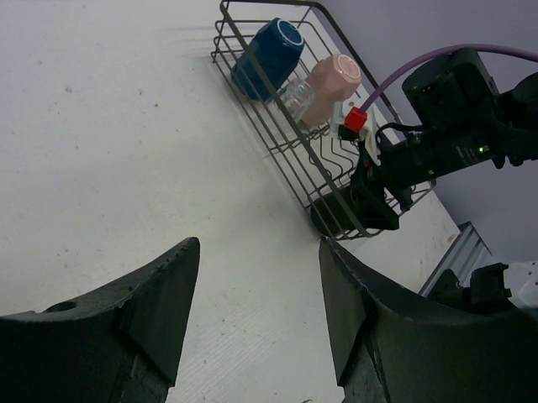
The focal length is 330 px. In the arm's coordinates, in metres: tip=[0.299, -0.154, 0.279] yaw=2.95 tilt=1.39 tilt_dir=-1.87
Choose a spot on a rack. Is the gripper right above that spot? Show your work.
Rack: at (316, 163)
Where the gripper would land: (139, 333)
Error right in the image ≈ 0.177 m
Error up in the image ≈ 0.225 m
Image right, in the arm's axes = (cos(yaw), sin(yaw)) = (cos(2.95), sin(2.95)) = (-0.982, 0.190)
Image up, in the arm's axes = (-sin(yaw), cos(yaw)) = (-0.190, -0.982)
Move = error right × image right + error up × image up = 0.177 × (-0.982, 0.190) + 0.225 × (-0.190, -0.982) = (-0.217, -0.187) m
Target = tip + move = (0.299, -0.154) + (-0.217, -0.187) = (0.082, -0.341) m
Length of the move = √((-0.217)² + (-0.187)²) = 0.286 m
Lined up (within 0.02 m)? 0.286 ≥ 0.02, so no
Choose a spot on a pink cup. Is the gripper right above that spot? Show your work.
Pink cup: at (333, 79)
Where the gripper would land: (139, 333)
Error right in the image ≈ 0.197 m
Error up in the image ≈ 0.375 m
Image right, in the arm's axes = (cos(yaw), sin(yaw)) = (cos(2.95), sin(2.95)) = (-0.982, 0.190)
Image up, in the arm's axes = (-sin(yaw), cos(yaw)) = (-0.190, -0.982)
Move = error right × image right + error up × image up = 0.197 × (-0.982, 0.190) + 0.375 × (-0.190, -0.982) = (-0.265, -0.331) m
Target = tip + move = (0.299, -0.154) + (-0.265, -0.331) = (0.034, -0.485) m
Length of the move = √((-0.265)² + (-0.331)²) = 0.424 m
Lined up (within 0.02 m)? 0.424 ≥ 0.02, so no
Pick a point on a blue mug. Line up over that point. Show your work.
Blue mug: at (277, 45)
Where the gripper would land: (139, 333)
Error right in the image ≈ 0.090 m
Error up in the image ≈ 0.375 m
Image right, in the arm's axes = (cos(yaw), sin(yaw)) = (cos(2.95), sin(2.95)) = (-0.982, 0.190)
Image up, in the arm's axes = (-sin(yaw), cos(yaw)) = (-0.190, -0.982)
Move = error right × image right + error up × image up = 0.090 × (-0.982, 0.190) + 0.375 × (-0.190, -0.982) = (-0.160, -0.351) m
Target = tip + move = (0.299, -0.154) + (-0.160, -0.351) = (0.139, -0.505) m
Length of the move = √((-0.160)² + (-0.351)²) = 0.386 m
Already lined up (within 0.02 m)? 0.386 ≥ 0.02, so no
